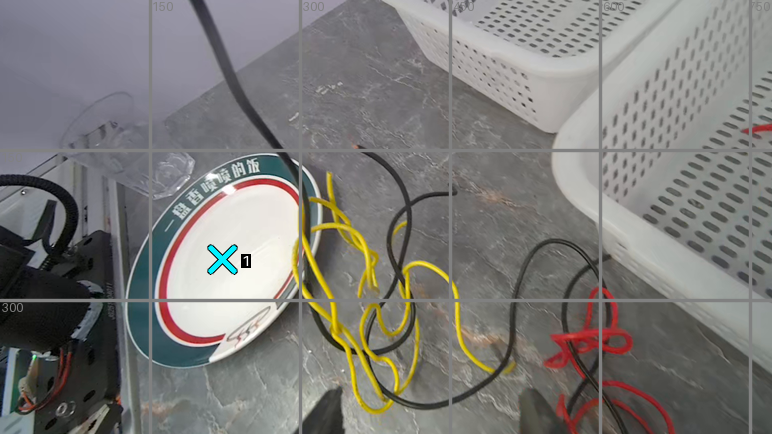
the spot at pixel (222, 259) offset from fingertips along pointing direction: 220 mm
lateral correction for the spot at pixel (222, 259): left
